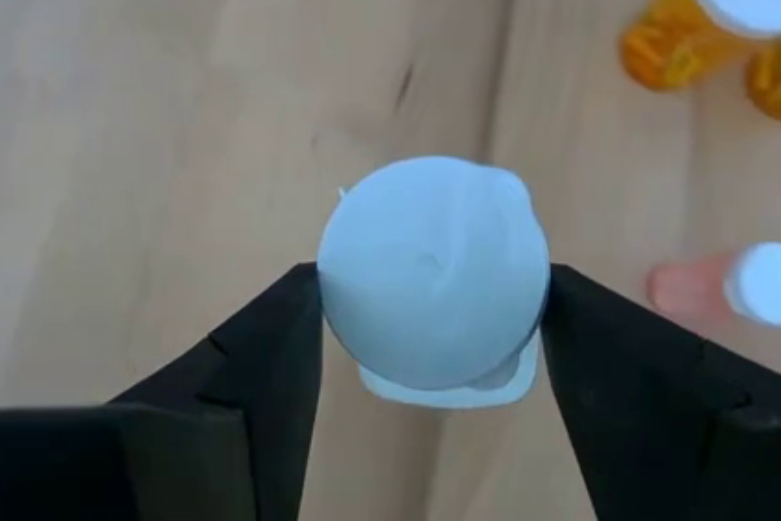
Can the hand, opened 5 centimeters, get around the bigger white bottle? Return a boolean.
true
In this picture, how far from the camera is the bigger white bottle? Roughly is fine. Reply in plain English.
Seen from the camera, the bigger white bottle lies at a depth of 10 centimeters.
